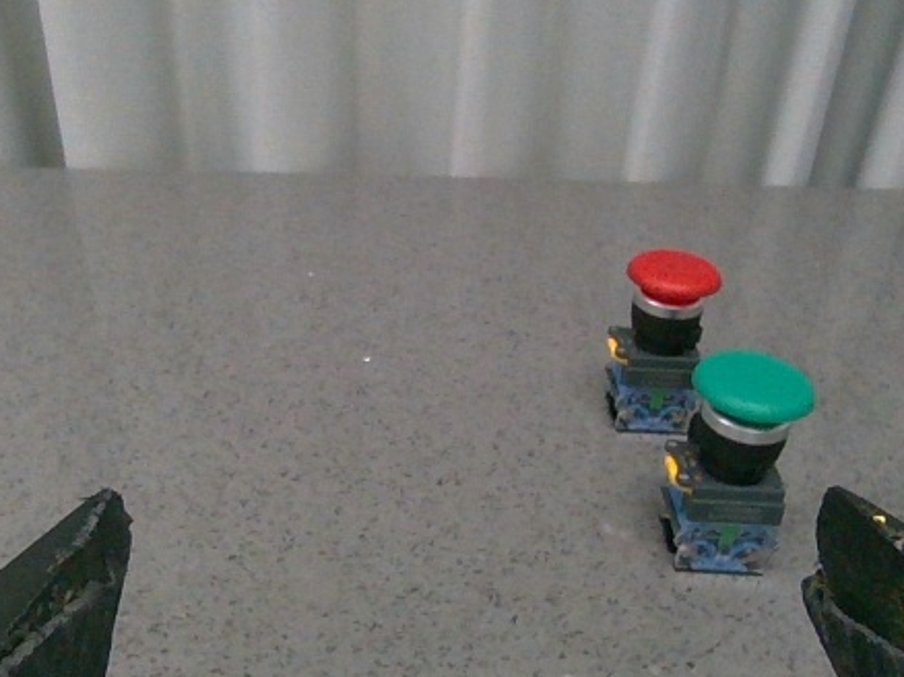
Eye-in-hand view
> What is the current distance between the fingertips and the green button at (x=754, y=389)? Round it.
Around 20 cm to the green button at (x=754, y=389).
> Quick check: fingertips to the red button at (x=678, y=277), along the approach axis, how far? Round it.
Around 22 cm to go.
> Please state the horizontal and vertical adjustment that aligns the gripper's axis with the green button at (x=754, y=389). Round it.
The gripper should go 11 cm right and 8 cm down.
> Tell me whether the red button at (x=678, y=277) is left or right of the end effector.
Right, no doubt.
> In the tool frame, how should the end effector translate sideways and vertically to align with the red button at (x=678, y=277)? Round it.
The alignment correction needed for the red button at (x=678, y=277) in the gripper's own frame is 11 cm right and 8 cm down.
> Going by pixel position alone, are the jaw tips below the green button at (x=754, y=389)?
Yes.
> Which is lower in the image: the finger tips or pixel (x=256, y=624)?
Pixel (x=256, y=624) is lower in the image.
